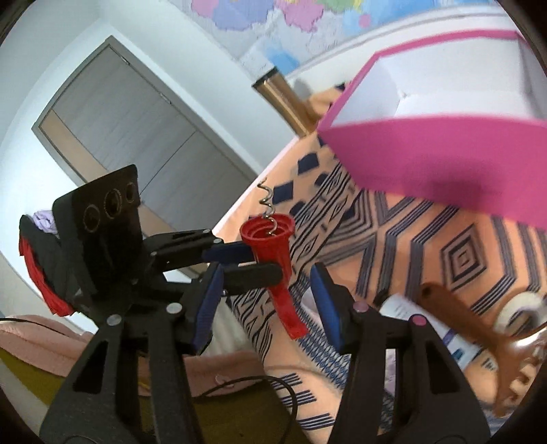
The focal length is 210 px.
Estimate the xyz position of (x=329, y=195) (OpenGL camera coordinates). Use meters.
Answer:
(0.091, 0.028, -0.293)

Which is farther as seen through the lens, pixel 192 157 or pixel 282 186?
pixel 192 157

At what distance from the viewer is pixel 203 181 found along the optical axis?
1338 mm

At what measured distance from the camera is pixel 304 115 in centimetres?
47.7

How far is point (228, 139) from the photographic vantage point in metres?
1.335

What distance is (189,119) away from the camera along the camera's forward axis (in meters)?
1.211

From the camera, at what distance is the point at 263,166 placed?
4.658 ft

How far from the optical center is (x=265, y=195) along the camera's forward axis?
17.07 inches

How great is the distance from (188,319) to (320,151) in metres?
0.389

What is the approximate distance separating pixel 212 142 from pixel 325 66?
3.419 ft

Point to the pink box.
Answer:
(444, 161)

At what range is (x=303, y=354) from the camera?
163 millimetres

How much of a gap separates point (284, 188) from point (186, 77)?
1.036 m

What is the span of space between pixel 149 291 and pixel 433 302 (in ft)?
0.579

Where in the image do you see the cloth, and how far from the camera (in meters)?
(427,260), 0.139 meters

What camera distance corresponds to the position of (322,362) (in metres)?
0.146

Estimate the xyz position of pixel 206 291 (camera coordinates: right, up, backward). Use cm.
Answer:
(-2.7, -3.5, -8.9)

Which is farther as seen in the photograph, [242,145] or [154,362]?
[242,145]

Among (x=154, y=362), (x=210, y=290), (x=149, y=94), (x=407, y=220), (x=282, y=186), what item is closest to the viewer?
(x=154, y=362)
